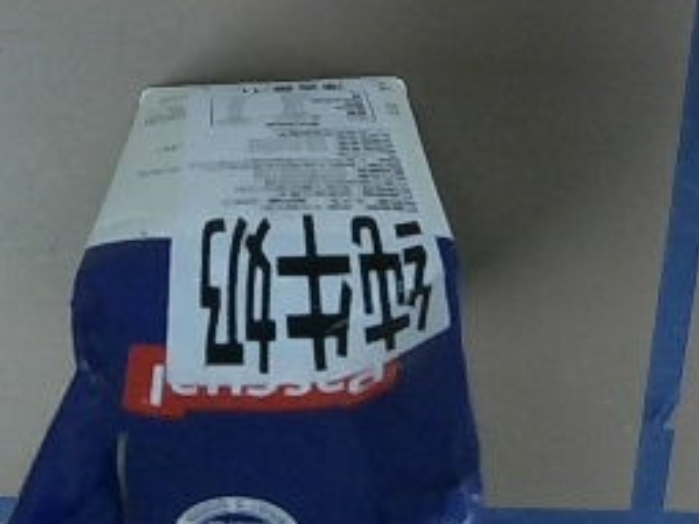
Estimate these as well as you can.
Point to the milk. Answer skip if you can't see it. (285, 457)
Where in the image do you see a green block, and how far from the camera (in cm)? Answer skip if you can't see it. skip
